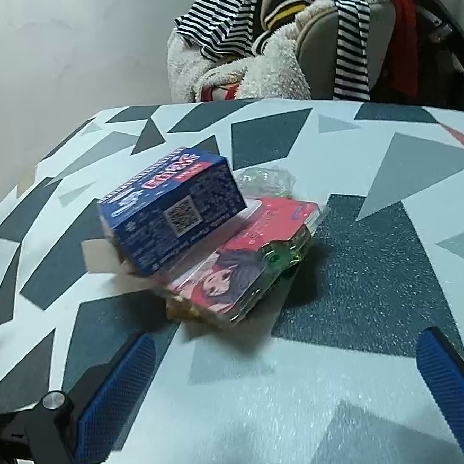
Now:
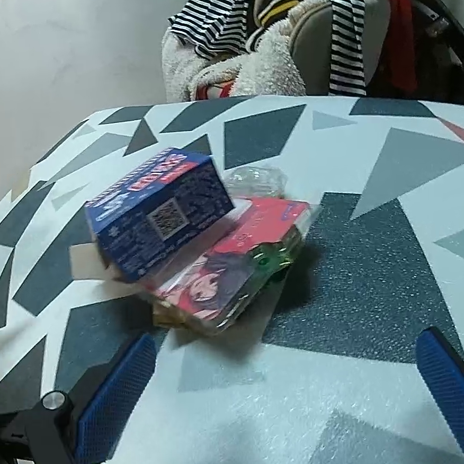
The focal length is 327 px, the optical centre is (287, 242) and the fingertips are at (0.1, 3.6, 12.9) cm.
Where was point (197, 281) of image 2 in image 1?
[210, 277]
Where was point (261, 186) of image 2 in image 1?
[269, 187]
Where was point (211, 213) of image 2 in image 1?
[223, 212]
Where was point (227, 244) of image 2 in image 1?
[238, 242]
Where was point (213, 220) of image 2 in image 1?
[225, 218]
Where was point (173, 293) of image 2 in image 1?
[186, 287]
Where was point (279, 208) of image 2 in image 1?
[290, 208]
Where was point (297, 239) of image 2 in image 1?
[306, 238]
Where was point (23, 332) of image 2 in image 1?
[29, 327]
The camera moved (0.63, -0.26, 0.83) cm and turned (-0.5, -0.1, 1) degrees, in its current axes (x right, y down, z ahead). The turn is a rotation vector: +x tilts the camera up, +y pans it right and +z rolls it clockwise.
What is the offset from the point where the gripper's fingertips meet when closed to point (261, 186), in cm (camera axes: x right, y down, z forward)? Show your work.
In image 1: (269, 187)
Lens distortion: small
Corrected for the turn = (269, 187) rotated by (0.5, 0.1, -1) degrees = (269, 184)
Disparity in x = 269 - 261 = 8 px, too small to triangulate
Depth: about 26.5 cm
Right of the camera = (x - centre x) * depth / focal length = (261 - 287) * 26.5 / 327 = -2.1 cm
Down from the camera = (y - centre y) * depth / focal length = (186 - 242) * 26.5 / 327 = -4.5 cm
From the fingertips = (right, down, depth) - fingertips = (-2.1, -4.5, 26.5) - (0.1, 3.6, 12.9) = (-2.2, -8.1, 13.6) cm
Is that point where the fingertips would close? no
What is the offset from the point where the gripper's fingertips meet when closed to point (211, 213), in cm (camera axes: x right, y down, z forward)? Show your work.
In image 1: (223, 212)
Lens distortion: too large to triangulate
Depth: about 19.4 cm
Right of the camera = (x - centre x) * depth / focal length = (211 - 287) * 19.4 / 327 = -4.5 cm
Down from the camera = (y - centre y) * depth / focal length = (213 - 242) * 19.4 / 327 = -1.7 cm
From the fingertips = (right, down, depth) - fingertips = (-4.5, -1.7, 19.4) - (0.1, 3.6, 12.9) = (-4.6, -5.3, 6.5) cm
Is that point where the fingertips would close? no
